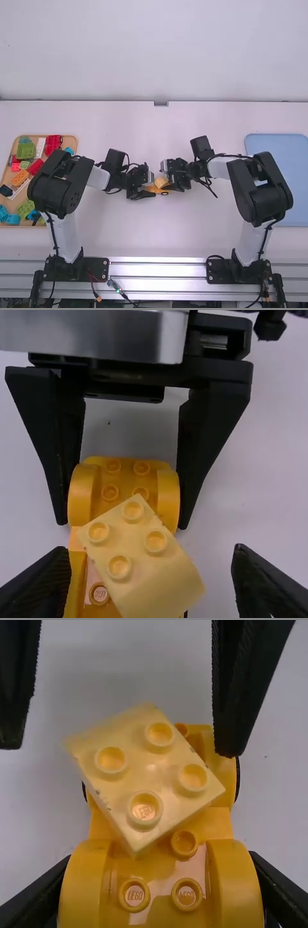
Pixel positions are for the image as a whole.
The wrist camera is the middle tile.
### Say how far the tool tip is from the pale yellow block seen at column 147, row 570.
0.4 centimeters.

